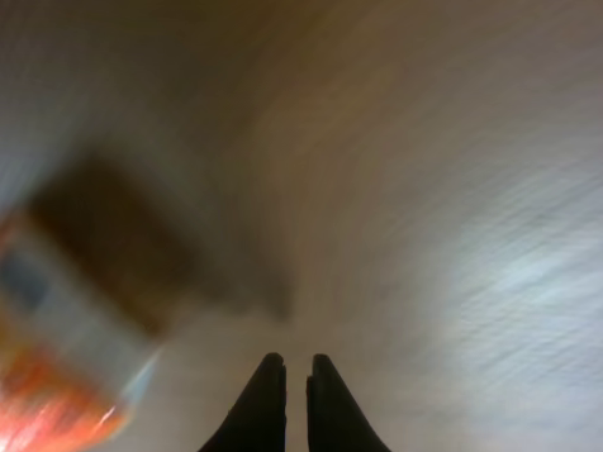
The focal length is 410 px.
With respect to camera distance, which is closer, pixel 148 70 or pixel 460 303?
pixel 148 70

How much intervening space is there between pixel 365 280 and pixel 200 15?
7.1 centimetres

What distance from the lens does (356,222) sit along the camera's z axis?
99 millimetres

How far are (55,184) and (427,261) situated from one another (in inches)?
3.68

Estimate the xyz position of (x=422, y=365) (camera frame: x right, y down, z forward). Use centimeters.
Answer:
(3.5, 4.0, 12.0)

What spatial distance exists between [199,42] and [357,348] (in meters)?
0.089

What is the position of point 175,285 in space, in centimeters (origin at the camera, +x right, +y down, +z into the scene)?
(-3.4, 1.6, 11.1)

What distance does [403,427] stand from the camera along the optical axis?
134 mm

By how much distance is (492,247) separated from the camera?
10.0 centimetres

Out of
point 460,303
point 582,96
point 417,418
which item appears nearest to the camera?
point 582,96

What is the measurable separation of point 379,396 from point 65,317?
0.302 feet

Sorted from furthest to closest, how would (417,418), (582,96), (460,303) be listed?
1. (417,418)
2. (460,303)
3. (582,96)

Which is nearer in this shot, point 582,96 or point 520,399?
point 582,96

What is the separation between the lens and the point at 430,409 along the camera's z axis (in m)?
0.129

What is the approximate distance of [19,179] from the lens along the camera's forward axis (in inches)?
3.89

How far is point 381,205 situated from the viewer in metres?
0.096

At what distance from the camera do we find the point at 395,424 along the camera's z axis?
0.438ft

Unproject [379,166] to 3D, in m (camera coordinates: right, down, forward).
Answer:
(0.017, -0.013, 0.092)

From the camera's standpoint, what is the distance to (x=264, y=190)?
0.096 metres

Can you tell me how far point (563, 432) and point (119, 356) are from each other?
0.136 m

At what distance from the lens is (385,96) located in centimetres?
8.4

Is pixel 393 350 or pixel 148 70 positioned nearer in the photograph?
pixel 148 70
